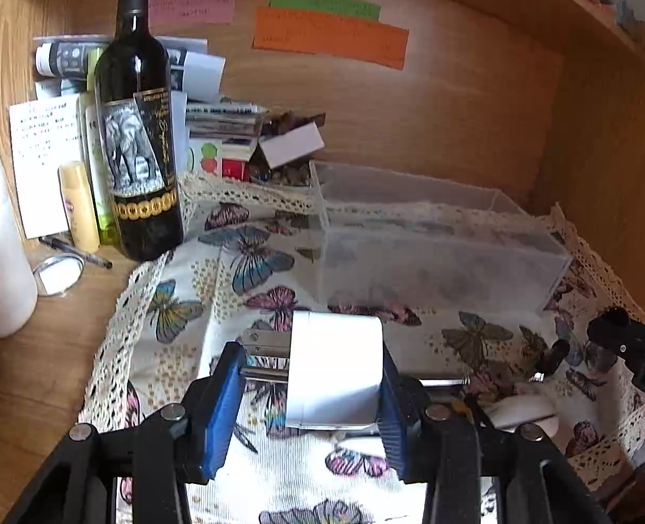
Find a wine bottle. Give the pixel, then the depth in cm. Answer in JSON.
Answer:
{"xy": [140, 133], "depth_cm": 22.2}

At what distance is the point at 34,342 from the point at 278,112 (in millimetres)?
395

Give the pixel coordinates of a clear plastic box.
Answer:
(433, 239)

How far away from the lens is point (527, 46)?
0.37 meters

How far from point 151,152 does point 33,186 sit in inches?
6.26

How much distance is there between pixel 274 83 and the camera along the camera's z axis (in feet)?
1.26

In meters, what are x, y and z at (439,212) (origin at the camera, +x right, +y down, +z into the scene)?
(0.165, -0.070, 0.434)

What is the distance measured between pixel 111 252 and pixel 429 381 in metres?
0.33

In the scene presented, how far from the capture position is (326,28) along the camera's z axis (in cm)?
34.8

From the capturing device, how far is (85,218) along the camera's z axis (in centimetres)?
26.7

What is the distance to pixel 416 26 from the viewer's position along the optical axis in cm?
35.4

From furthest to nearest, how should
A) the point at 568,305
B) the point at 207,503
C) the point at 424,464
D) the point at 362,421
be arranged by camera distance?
the point at 568,305
the point at 207,503
the point at 362,421
the point at 424,464

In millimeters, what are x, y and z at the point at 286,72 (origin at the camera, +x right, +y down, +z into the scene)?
(-45, -252, 378)

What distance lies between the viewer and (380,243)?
235 mm

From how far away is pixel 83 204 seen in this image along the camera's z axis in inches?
10.16

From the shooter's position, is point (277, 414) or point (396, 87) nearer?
point (277, 414)

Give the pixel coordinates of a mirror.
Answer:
(56, 273)

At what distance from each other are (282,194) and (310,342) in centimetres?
28.4

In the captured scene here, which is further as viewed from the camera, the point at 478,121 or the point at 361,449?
the point at 478,121

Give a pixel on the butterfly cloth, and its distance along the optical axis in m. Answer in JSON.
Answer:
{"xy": [180, 345], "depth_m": 0.201}

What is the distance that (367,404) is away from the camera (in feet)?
0.30
